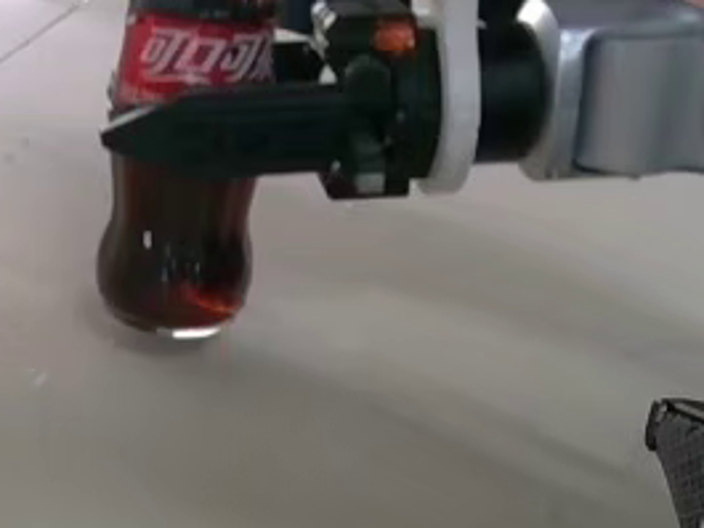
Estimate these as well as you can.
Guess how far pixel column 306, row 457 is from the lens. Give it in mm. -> 354 mm.
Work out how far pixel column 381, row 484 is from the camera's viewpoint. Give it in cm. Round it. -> 35 cm.
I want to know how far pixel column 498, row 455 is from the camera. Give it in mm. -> 379 mm.
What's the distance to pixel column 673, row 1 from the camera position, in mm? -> 363 mm.
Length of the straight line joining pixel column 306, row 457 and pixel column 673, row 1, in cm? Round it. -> 19 cm.
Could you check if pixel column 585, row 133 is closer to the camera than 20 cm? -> No.
